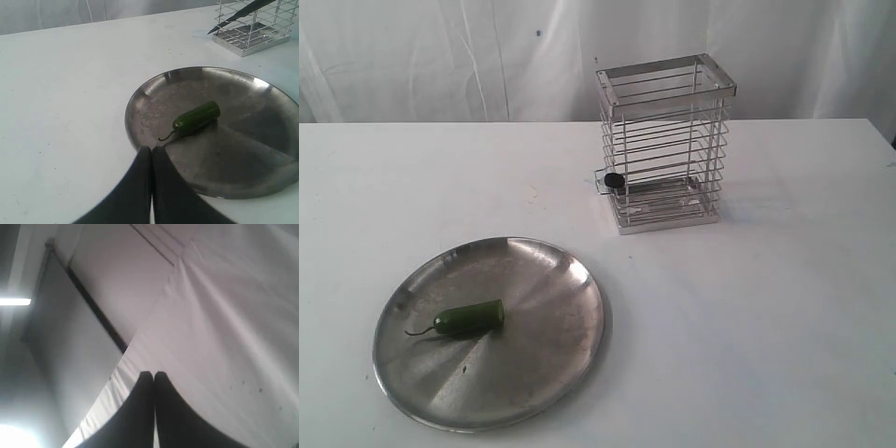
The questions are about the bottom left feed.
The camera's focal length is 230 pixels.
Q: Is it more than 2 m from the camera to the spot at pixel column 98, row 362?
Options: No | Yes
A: No
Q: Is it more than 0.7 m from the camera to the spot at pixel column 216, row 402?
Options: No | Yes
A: No
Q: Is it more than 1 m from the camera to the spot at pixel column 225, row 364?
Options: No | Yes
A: No
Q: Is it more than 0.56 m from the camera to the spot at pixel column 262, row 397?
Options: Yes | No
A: No
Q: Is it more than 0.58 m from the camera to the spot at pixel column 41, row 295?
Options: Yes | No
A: Yes
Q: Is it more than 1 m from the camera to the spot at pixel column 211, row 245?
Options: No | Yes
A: No
